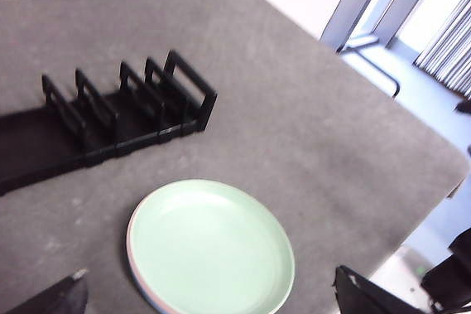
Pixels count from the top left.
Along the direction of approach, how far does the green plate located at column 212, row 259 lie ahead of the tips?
0.306 metres
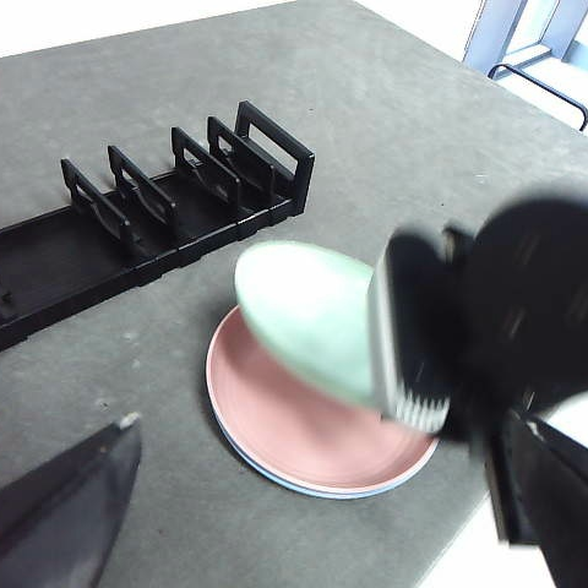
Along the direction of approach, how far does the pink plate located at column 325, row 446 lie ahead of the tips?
0.270 metres
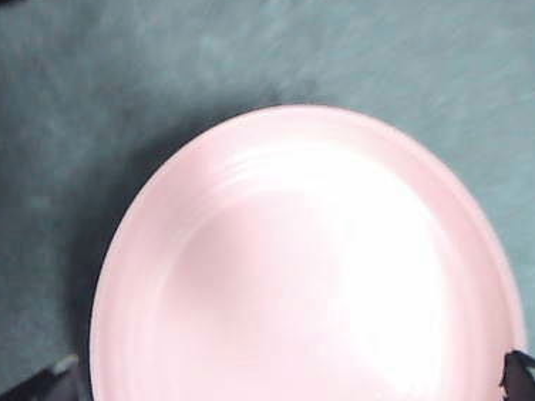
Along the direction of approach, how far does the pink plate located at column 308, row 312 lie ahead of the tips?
0.157 metres
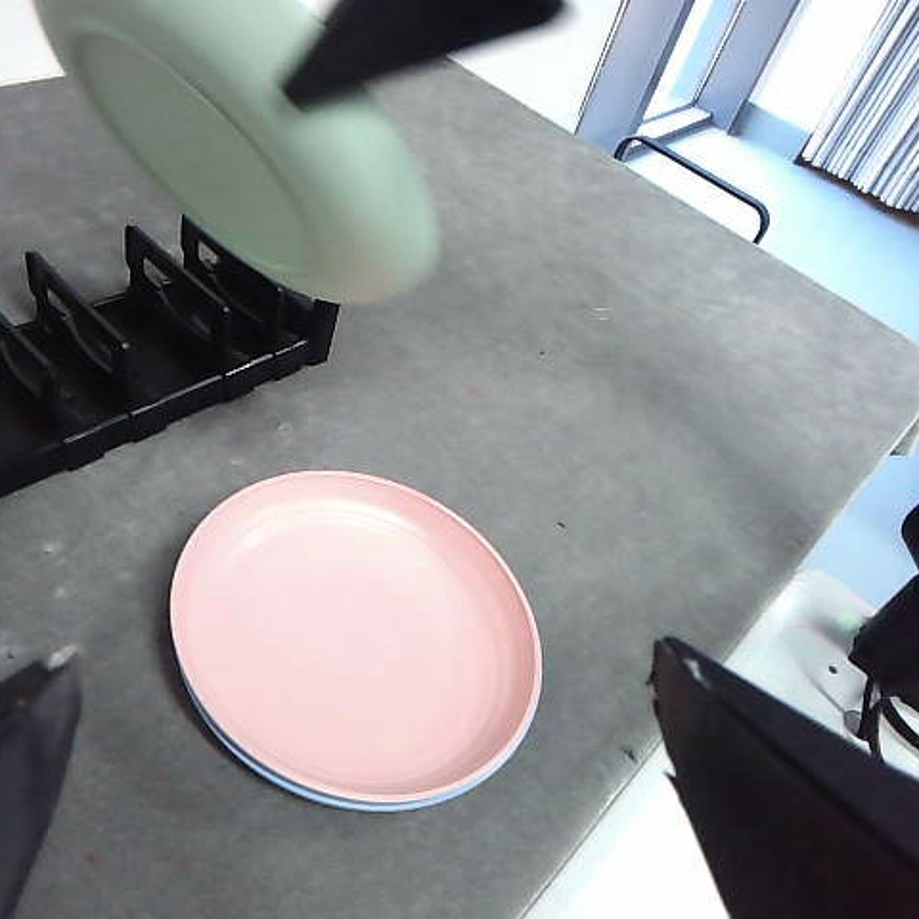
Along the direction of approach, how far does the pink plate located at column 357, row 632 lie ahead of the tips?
0.316 metres
